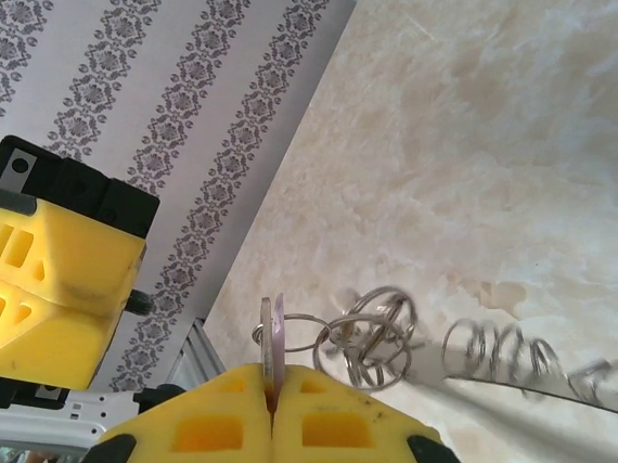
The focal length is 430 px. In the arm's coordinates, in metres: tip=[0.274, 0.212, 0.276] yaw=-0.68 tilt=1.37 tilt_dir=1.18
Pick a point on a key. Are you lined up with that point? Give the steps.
Key: at (271, 336)
Where the gripper would land if it went straight down: right of the image
Gap right in the image ≈ 0.014 m (measured parallel to the ground, though from here the point appears left of the landing spot)
Gap up in the image ≈ 0.002 m
Image right, in the arm's axes = (cos(yaw), sin(yaw)) = (cos(-0.68), sin(-0.68)) = (0.778, -0.629)
Image up, in the arm's axes = (-sin(yaw), cos(yaw)) = (0.629, 0.778)
Move = gap right × image right + gap up × image up = 0.014 × (0.778, -0.629) + 0.002 × (0.629, 0.778) = (0.012, -0.007) m
Goal = tip + move = (0.274, 0.212) + (0.012, -0.007) = (0.286, 0.205) m
Distance to move = √(0.012² + (-0.007)²) = 0.014 m
Lined up (within 0.02 m)? 0.014 < 0.02, so yes
